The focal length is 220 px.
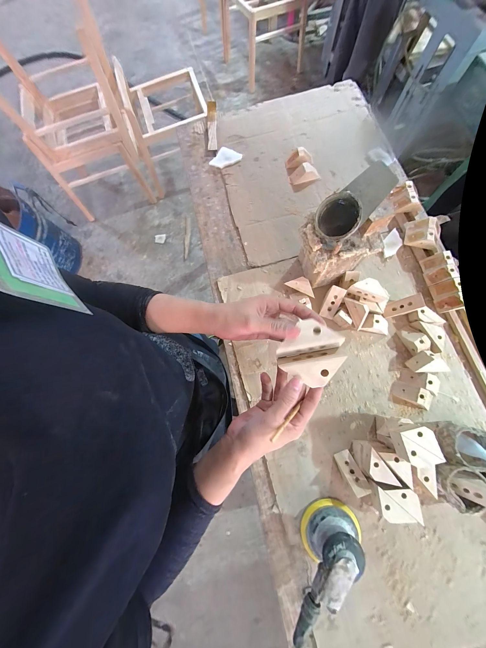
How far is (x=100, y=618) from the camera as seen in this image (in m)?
0.139

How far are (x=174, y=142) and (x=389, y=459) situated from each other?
7.676 ft

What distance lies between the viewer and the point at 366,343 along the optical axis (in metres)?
0.560

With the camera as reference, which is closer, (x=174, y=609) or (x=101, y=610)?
(x=101, y=610)

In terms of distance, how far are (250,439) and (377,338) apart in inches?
17.94

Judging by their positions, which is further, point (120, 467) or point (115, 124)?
point (115, 124)

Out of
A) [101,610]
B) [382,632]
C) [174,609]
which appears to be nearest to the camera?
[101,610]

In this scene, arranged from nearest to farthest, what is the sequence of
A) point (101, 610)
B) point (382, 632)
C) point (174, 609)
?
point (101, 610) < point (382, 632) < point (174, 609)

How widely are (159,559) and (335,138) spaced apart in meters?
1.073

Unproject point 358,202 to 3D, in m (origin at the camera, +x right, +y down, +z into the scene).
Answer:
(0.209, -0.219, 0.403)

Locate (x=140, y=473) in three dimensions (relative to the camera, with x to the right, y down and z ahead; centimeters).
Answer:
(-8.3, 12.1, 18.0)

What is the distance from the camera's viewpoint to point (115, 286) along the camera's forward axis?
1.169ft

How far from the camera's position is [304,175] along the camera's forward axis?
0.670 meters

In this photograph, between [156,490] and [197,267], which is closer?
[156,490]

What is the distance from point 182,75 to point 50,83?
78.0 centimetres

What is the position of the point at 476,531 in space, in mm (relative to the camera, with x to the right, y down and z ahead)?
(481, 429, 461)

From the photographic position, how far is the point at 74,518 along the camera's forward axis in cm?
14.7

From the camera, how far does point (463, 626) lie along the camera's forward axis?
0.421 m

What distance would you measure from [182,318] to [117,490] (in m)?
0.209

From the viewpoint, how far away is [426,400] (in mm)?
498

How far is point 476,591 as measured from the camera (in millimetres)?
437

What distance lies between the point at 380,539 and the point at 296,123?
1.154m

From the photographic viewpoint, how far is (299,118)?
0.747 metres
